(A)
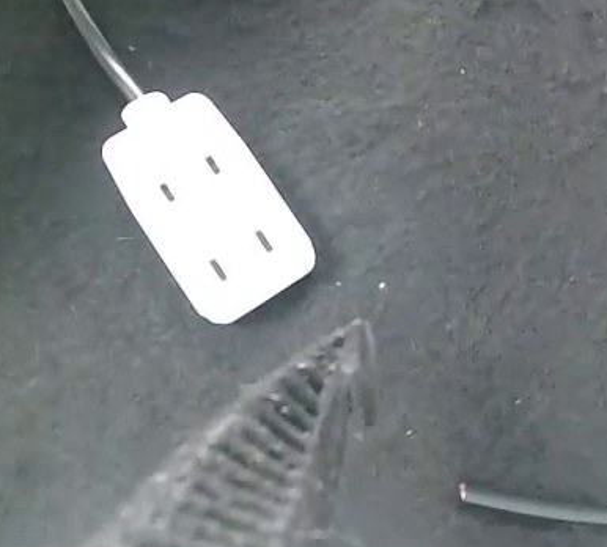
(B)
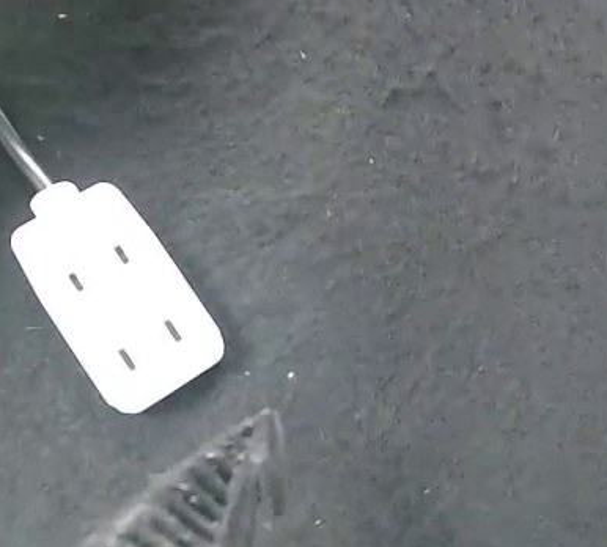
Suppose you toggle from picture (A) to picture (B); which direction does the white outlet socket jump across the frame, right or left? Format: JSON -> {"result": "left"}
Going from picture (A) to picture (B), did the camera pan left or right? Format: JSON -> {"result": "right"}
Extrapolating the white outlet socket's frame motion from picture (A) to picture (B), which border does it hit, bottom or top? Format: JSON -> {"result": "bottom"}
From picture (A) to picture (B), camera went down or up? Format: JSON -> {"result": "up"}
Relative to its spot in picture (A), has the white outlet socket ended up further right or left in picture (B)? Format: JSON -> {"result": "left"}
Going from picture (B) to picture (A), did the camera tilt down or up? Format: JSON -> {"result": "down"}
